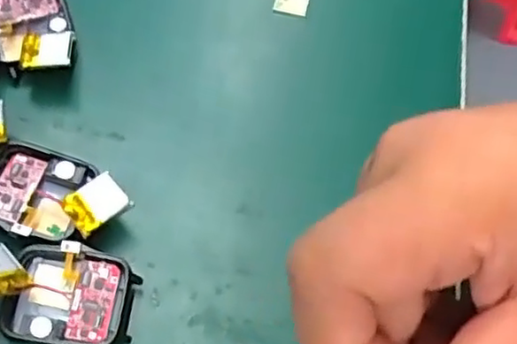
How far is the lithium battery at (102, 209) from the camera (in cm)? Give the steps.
Opposite edges: (71, 220), (120, 186)
True size ≈ 2.2 cm
Apparent size = √((120 − 71)² + (220 − 186)²) = 60 px
Focal length ≈ 670 px
Distance = focal length × true size ÷ apparent size = 670 × 2.2 ÷ 60 = 24.6 cm
